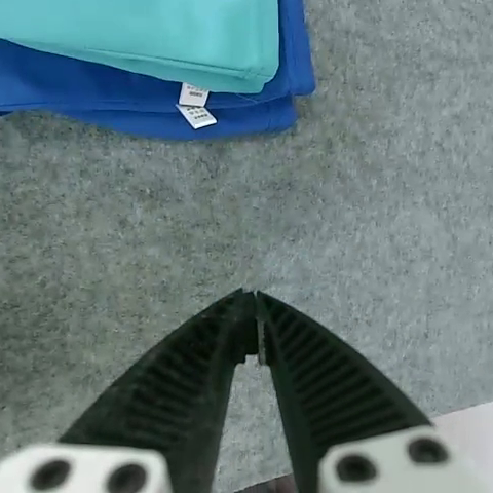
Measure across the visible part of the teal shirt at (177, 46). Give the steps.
Physical size: about 11.8 cm
Edges: (25, 46), (277, 46)
Size in pixels = 277 - 25 = 252 px
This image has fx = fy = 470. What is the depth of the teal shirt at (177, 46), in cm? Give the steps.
Distance = focal length * physical size / size in pixels = 470 * 11.8 / 252 = 22.0 cm
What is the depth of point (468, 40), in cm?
37.6
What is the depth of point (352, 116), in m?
0.330
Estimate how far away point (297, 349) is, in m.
0.109
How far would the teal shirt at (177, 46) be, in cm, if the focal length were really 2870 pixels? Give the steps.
Distance = focal length * physical size / size in pixels = 2870 * 11.8 / 252 = 134.4 cm
